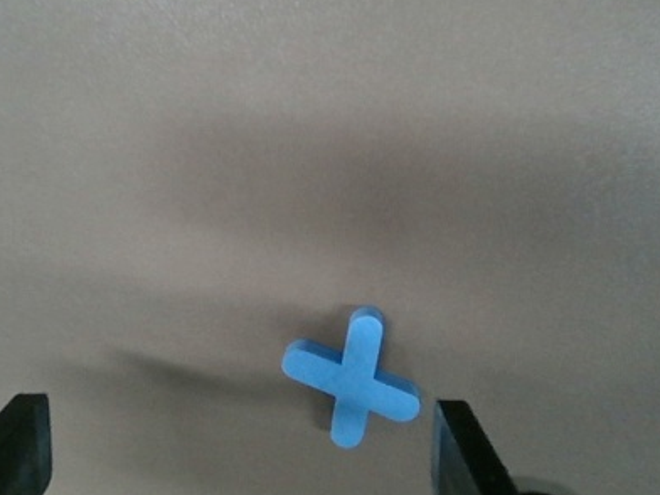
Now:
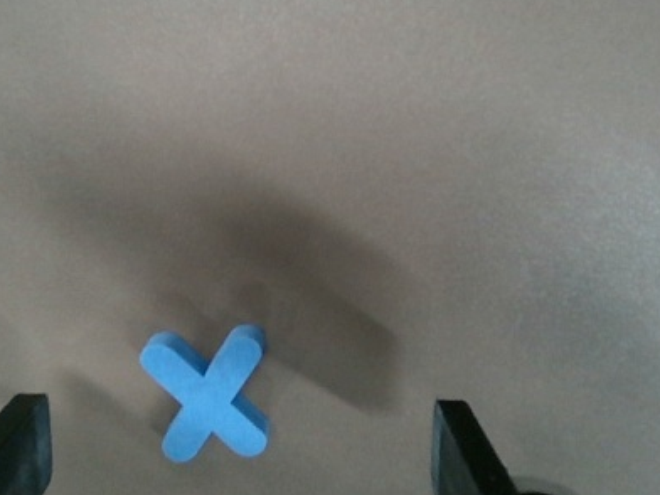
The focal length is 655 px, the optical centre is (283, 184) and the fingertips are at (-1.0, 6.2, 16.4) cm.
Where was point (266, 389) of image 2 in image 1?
[400, 356]
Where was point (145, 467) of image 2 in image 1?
[327, 462]
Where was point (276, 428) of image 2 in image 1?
[423, 388]
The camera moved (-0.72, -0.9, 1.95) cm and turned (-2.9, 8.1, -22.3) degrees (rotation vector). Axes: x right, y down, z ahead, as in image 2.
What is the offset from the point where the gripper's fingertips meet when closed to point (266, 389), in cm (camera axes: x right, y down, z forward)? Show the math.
In image 1: (400, 356)
Lens distortion: small
Without the rotation = (400, 356) rotated by (2.9, -8.1, 22.3) degrees = (242, 334)
Shift in y = 334 − 389 = -55 px
Pixels from centre = 334 − 184 = 150 px
Depth = (focal length × move down − pixels from centre × move ahead) ÷ shift = (655 × (-0.9) − 150 × 1.95) ÷ (-55) = (-589.5 − 292.5) ÷ (-55) = -882 ÷ (-55) = 16.0 cm
Right of the camera = (x − centre x) × depth ÷ focal length = (266 − 283) × 16.0 ÷ 655 = -0.4 cm
Down from the camera = (y − centre y) × depth ÷ focal length = (389 − 184) × 16.0 ÷ 655 = 5.0 cm
Offset = (right, down, depth) − fingertips = (-0.4, 5.0, 16.0) − (-1.0, 6.2, 16.4) = (0.6, -1.2, -0.4) cm
Between the fingers? maybe
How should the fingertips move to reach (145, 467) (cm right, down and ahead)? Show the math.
In image 1: (327, 462)
Lens distortion: small
Without the rotation = (327, 462) rotated by (2.9, -8.1, 22.3) degrees = (135, 406)
Shift in y = 406 − 467 = -61 px
Pixels from centre = 406 − 184 = 222 px
Depth = (focal length × move down − pixels from centre × move ahead) ÷ shift = (655 × (-0.9) − 222 × 1.95) ÷ (-61) = (-589.5 − 432.9) ÷ (-61) = -1022.4 ÷ (-61) = 16.8 cm
Right of the camera = (x − centre x) × depth ÷ focal length = (145 − 283) × 16.8 ÷ 655 = -3.5 cm
Down from the camera = (y − centre y) × depth ÷ focal length = (467 − 184) × 16.8 ÷ 655 = 7.3 cm
Offset = (right, down, depth) − fingertips = (-3.5, 7.3, 16.8) − (-1.0, 6.2, 16.4) = (-2.5, 1.1, 0.4) cm
Between the fingers? maybe
